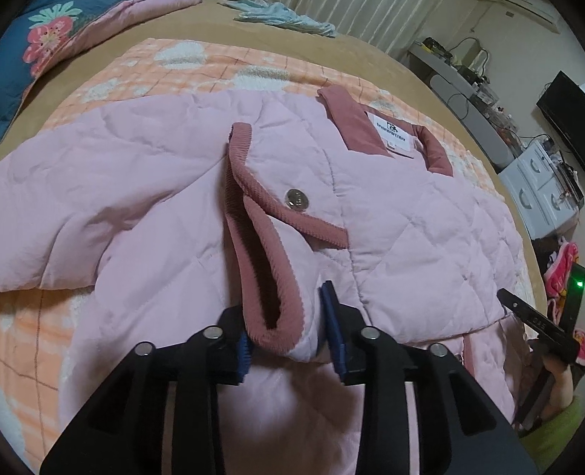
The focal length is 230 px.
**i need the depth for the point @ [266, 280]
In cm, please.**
I'd say 9.8 cm.

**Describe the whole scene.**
A pale pink jacket with darker ribbed trim is spread out on a checked blanket, with black gripper fingers reaching in from the bottom. Another black gripper and part of a hand are at the right edge. Behind them are a white drawer unit and a dark screen.

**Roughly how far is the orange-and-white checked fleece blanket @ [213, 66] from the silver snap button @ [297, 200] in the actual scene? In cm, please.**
Around 31.0 cm.

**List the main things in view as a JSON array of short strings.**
["pink jacket", "checked blanket", "black gripper fingers", "hand", "white drawer unit", "dark screen", "floral fabric"]

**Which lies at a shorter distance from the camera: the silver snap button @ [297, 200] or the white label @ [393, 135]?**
The silver snap button is in front.

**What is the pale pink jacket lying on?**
The jacket is lying on an orange-and-white checked blanket.

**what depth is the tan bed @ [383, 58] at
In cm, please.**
The camera is 87.9 cm from the tan bed @ [383, 58].

